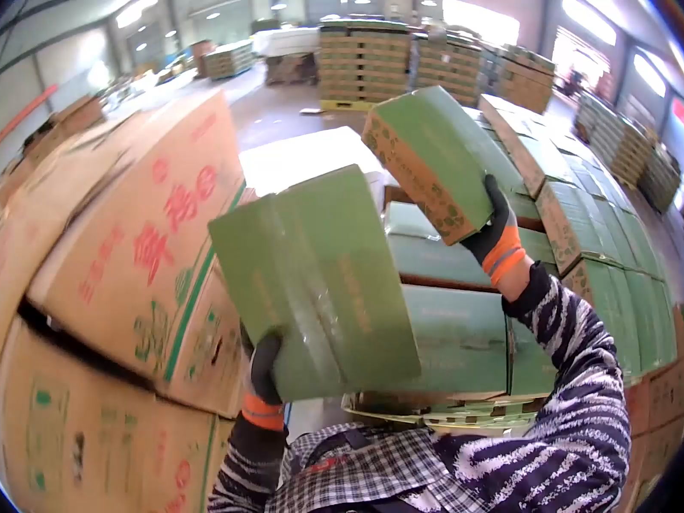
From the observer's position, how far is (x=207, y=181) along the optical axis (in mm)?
502

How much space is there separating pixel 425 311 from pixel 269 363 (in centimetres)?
26.6

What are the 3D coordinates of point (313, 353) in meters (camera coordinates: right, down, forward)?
(-0.031, 0.111, 0.283)

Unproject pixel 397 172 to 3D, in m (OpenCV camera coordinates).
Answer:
(0.094, -0.139, 0.417)

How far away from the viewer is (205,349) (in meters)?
0.513

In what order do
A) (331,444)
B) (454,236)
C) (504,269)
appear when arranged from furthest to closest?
(331,444) → (454,236) → (504,269)

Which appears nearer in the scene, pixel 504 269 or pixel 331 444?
pixel 504 269

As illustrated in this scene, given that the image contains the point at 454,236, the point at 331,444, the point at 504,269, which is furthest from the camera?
the point at 331,444

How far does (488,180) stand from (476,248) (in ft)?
0.369

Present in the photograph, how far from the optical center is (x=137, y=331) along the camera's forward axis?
0.301 m

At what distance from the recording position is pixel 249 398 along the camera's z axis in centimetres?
29.4

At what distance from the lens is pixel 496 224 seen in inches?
13.66

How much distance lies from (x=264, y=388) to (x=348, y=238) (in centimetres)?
21.8

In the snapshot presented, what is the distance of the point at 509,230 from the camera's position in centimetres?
32.2

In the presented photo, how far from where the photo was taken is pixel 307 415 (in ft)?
3.958

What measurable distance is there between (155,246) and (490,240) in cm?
52.9

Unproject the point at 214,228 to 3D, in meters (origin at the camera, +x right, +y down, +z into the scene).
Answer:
(-0.148, -0.032, 0.278)

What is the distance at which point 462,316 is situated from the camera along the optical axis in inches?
16.79

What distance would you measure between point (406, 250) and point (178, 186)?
0.458 meters

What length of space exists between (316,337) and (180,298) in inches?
12.18

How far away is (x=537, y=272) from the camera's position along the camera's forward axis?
289 millimetres
